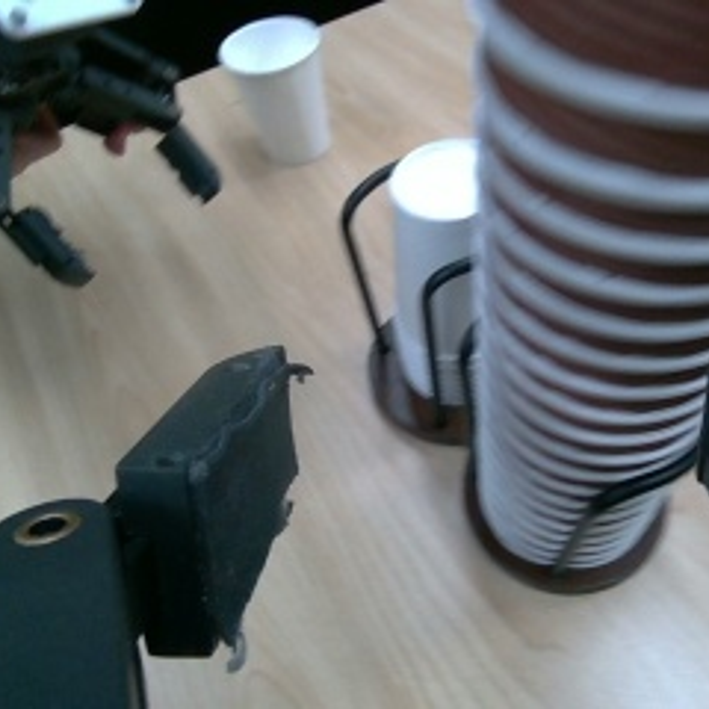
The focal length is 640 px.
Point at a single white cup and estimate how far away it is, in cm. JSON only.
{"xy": [282, 90], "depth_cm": 47.5}
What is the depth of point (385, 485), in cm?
36.1
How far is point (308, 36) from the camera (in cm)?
49.1
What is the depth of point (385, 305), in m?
0.438
